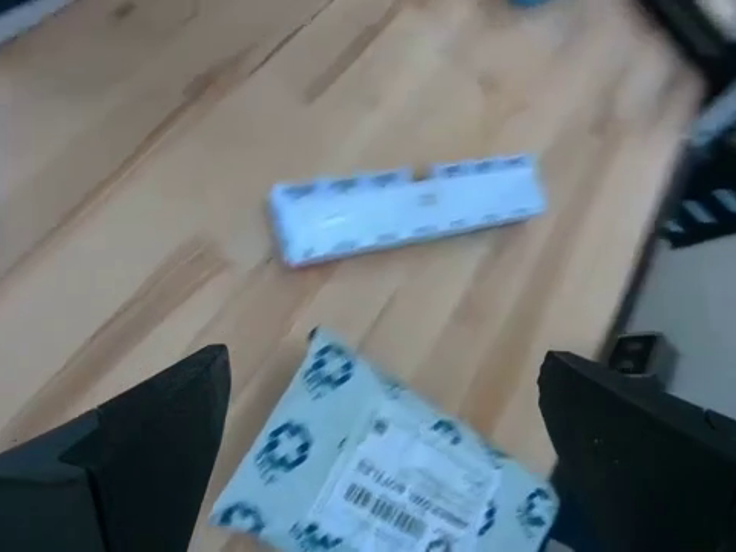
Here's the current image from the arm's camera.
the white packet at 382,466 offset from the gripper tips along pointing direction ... 0.137 m
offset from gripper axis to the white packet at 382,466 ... right: 0.014 m; down: 0.144 m
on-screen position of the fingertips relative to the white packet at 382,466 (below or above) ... above
